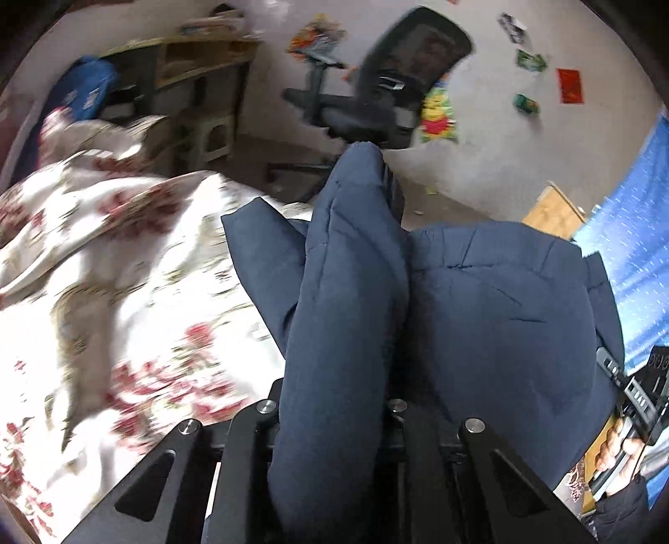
Operator: If I'm looking through this camera, how far away is the spot at x=428, y=156 (centimetres)? Just the number.
Robot: 155
Operator: Q: distance between the spot at x=373, y=452 and the spot at x=348, y=427 (centimetres)? Just the number.
Robot: 1
Operator: Find which of the spot at x=373, y=452 and the spot at x=211, y=122 lies farther from the camera.
Robot: spot at x=211, y=122
Operator: The spot at x=188, y=359 is how far from the camera (centimetres)? Just the number.
Robot: 24
Operator: Checking: how far is the spot at x=254, y=95 from my camera right now (centimetres)? Just the number.
Robot: 120
Operator: Give the depth of the spot at x=348, y=427 relative to the camera. I need it in centimetres. Just the number.
Robot: 6
Operator: At what distance from the camera does the spot at x=529, y=167 appear (centimetres)? Just the number.
Robot: 147
Operator: If you stretched a string from the spot at x=188, y=359 straight to the spot at x=529, y=167, how long would it be (centimetres)? Just the number.
Robot: 243
